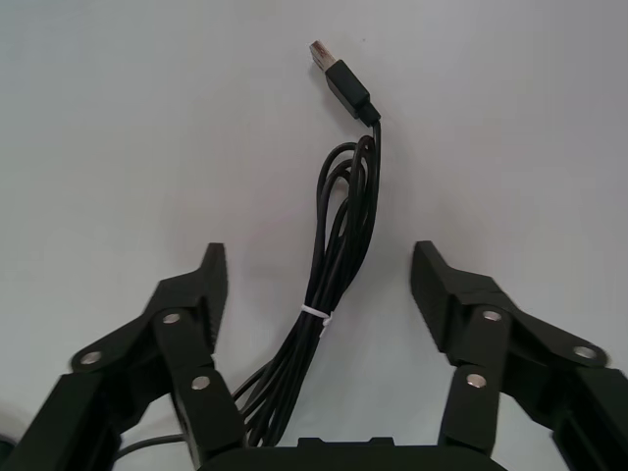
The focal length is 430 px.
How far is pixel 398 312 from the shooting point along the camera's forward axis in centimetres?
17.3

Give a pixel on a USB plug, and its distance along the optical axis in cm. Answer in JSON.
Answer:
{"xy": [343, 77], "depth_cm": 15.3}

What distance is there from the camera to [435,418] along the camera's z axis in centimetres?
17.5

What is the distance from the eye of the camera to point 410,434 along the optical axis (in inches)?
6.92

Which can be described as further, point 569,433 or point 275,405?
point 275,405

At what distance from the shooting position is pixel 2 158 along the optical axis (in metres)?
0.176

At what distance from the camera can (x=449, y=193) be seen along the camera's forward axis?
0.168 meters

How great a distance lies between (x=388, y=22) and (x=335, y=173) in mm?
62

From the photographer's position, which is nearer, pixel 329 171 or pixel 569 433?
pixel 569 433

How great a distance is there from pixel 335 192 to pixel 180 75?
78 mm

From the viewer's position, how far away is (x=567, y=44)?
16.3cm

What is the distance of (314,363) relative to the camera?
0.175 metres

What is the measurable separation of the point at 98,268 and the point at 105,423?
0.325ft

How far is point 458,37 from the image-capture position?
0.540ft

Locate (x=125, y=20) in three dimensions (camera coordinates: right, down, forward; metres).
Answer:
(-0.077, -0.088, 0.169)

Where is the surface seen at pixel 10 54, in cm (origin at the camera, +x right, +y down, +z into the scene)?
(-12.9, -7.7, 17.3)

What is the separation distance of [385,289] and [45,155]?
0.502 ft
